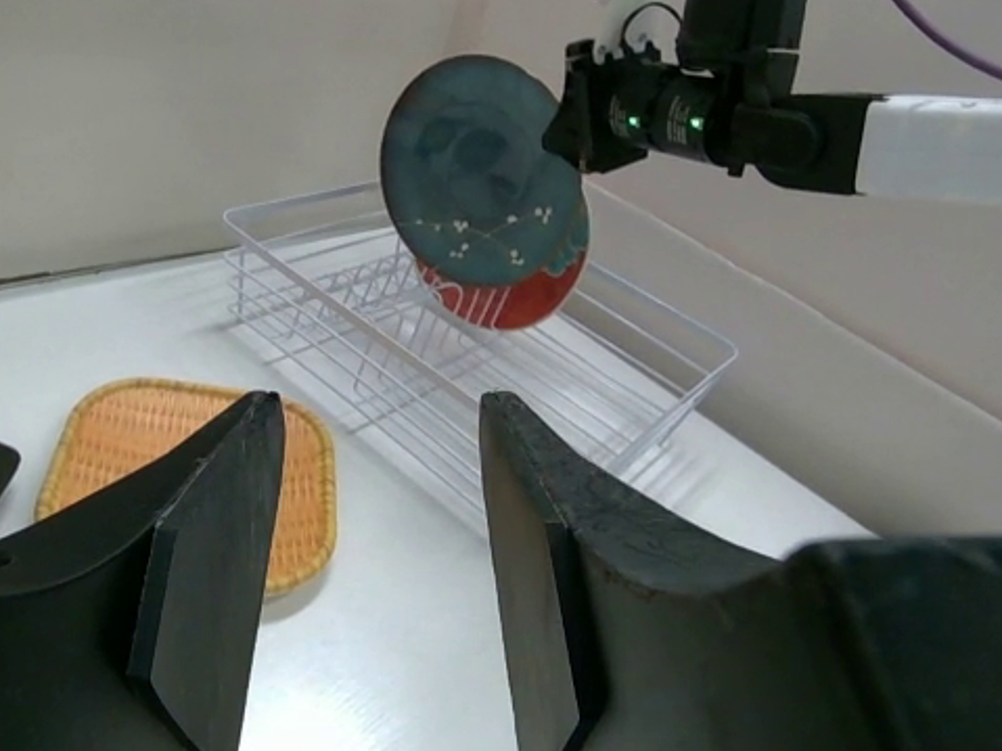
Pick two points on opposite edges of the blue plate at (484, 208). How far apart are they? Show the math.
Actual span ≈ 20.9 cm
Opposite edges: (441, 61), (513, 282)
Span in pixels = √((513 − 441)² + (282 − 61)²) = 232 px
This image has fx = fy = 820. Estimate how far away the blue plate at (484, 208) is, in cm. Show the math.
Distance = focal length × actual span / span in pixels = 820 × 20.9 / 232 = 73.9 cm
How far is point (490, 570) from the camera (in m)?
0.611
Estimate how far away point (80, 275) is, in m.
0.804
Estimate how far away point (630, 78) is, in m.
0.582
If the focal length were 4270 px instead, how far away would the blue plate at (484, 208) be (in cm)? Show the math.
Distance = focal length × actual span / span in pixels = 4270 × 20.9 / 232 = 384.7 cm
